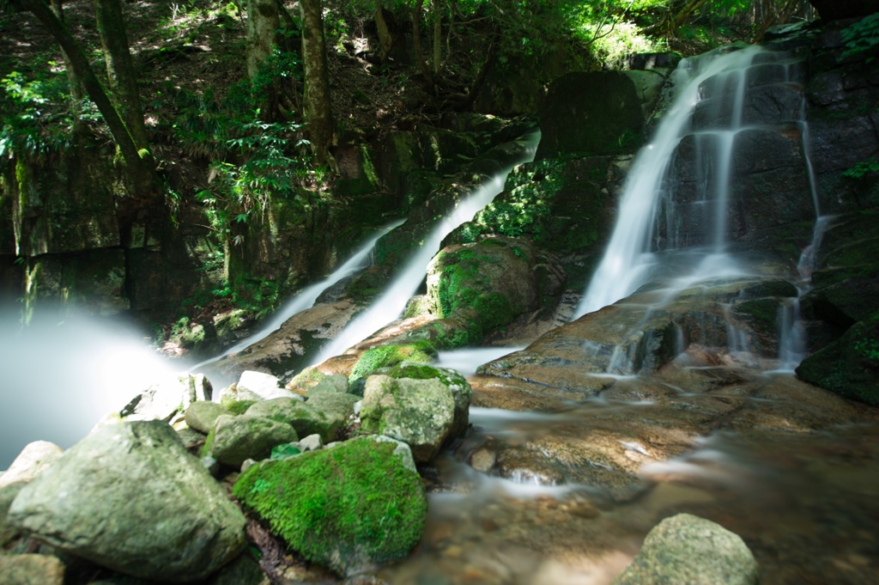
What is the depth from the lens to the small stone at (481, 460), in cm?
313.7
